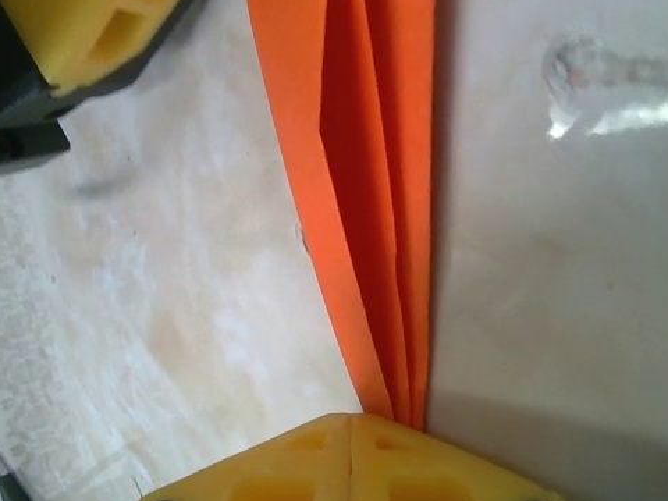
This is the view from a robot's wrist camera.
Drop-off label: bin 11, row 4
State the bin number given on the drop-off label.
11
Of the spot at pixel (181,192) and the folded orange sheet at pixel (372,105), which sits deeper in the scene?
spot at pixel (181,192)
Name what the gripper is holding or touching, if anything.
A folded orange strip, like paper
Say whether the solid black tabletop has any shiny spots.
Yes, but the tabletop is pale, not black.
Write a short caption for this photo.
Yellow gripper jaws at a folded orange strip
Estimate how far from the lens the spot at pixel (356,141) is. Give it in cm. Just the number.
7.7
